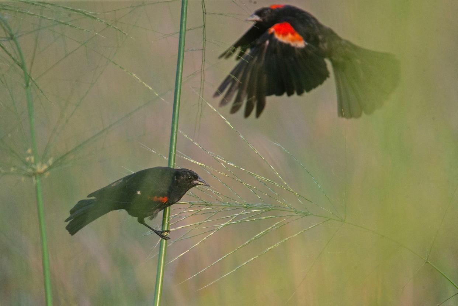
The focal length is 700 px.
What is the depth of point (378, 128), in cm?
38.6
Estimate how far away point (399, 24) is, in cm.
37.6
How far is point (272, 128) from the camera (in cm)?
84.1
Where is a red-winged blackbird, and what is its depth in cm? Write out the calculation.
Pixel: (304, 64)
Edges: (222, 53), (398, 77)
Span in pixels = √((398 - 222)² + (77 - 53)²) = 178 px
Physical span ≈ 20.0 cm
Distance from the camera = focal length · physical span / span in pixels = 700 · 20.0 / 178 = 78.7 cm
